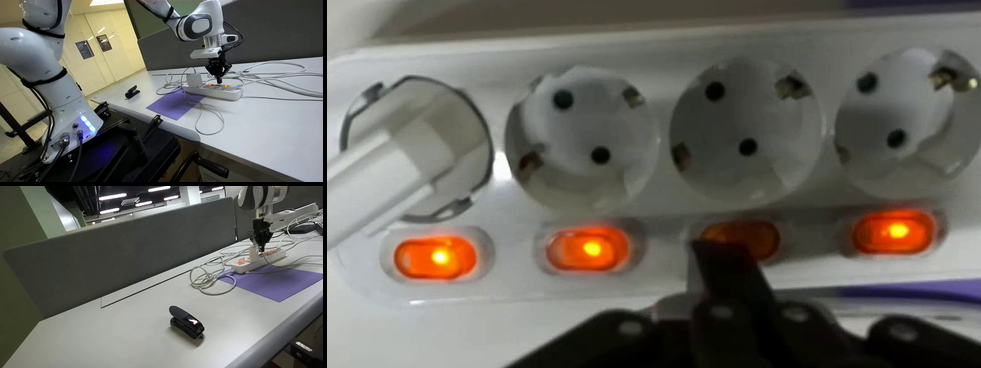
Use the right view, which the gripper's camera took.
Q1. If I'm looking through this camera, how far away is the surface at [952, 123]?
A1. The camera is 18.5 cm from the surface at [952, 123].

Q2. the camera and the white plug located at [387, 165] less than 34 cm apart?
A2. yes

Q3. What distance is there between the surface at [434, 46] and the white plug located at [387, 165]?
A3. My estimate is 3.2 cm.

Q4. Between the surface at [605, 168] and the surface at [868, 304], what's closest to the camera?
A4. Going with the surface at [605, 168].

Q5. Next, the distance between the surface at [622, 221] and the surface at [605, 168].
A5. Looks like 1.8 cm.

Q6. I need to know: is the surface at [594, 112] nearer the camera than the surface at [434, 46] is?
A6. no

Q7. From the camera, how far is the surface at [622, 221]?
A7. The camera is 17.6 cm from the surface at [622, 221].

